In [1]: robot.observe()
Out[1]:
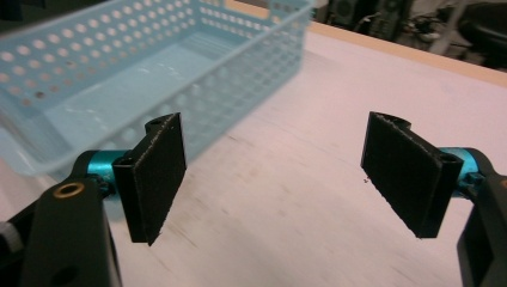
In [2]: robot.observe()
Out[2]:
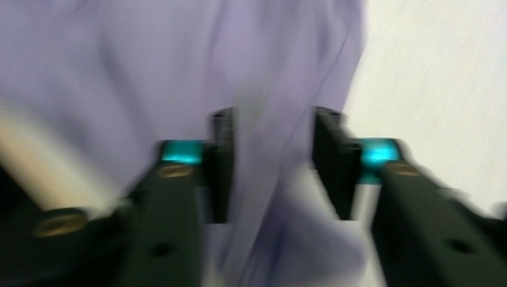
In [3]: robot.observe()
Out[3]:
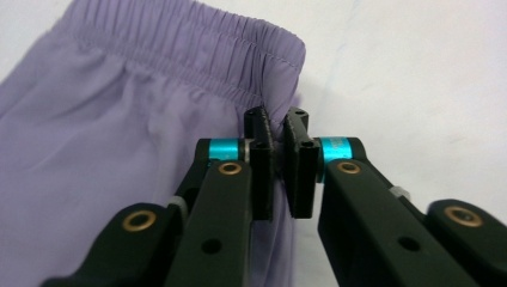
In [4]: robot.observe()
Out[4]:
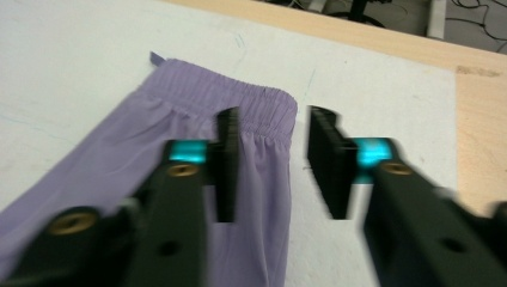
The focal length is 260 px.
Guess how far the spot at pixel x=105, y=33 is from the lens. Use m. Roughly 0.262m from the viewpoint.
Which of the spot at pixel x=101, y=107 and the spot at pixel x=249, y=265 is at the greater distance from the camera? the spot at pixel x=101, y=107
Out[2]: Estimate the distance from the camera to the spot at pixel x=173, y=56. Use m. Around 0.166m.
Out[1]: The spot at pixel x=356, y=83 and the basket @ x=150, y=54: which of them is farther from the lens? The basket @ x=150, y=54 is further away.
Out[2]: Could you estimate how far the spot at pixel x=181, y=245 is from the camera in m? That's 0.051m.
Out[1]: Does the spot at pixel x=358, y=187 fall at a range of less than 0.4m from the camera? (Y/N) Y
